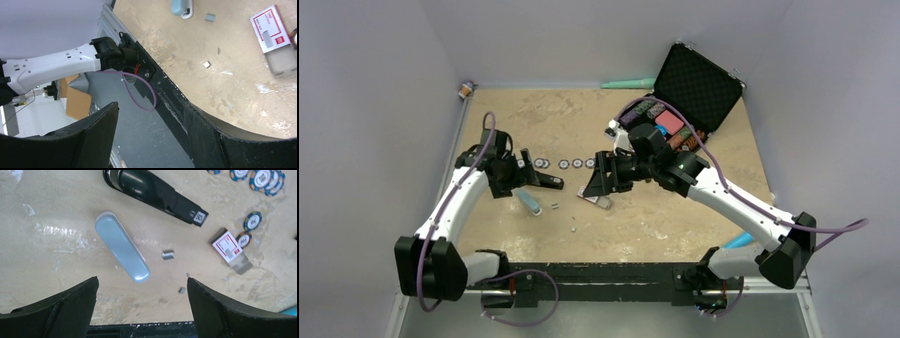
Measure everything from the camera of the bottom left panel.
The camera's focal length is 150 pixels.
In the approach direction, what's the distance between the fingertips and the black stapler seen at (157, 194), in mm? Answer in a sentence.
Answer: The forward offset of the black stapler seen at (157, 194) from the gripper's fingertips along the gripper's axis is 68 mm.
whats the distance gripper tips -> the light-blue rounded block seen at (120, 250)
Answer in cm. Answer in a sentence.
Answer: The gap from the gripper tips to the light-blue rounded block seen at (120, 250) is around 6.3 cm.
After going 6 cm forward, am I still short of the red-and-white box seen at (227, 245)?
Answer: Yes
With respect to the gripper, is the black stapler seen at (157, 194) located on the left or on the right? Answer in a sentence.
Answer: With respect to the fingers, the black stapler seen at (157, 194) is located on the right.
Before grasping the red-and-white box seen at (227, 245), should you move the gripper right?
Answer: Yes
